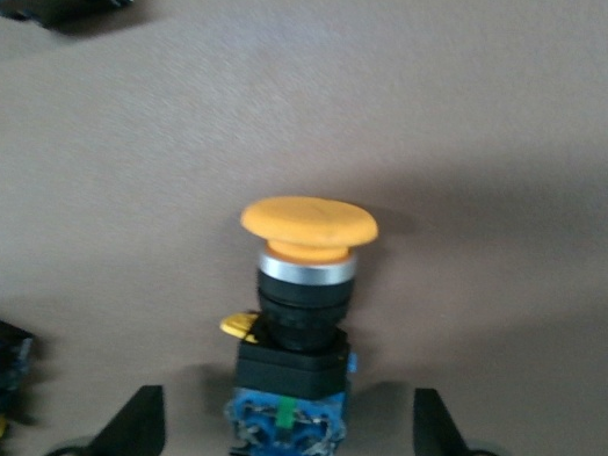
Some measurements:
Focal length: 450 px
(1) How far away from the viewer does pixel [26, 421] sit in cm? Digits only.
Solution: 18.2
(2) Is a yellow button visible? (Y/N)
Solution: Y
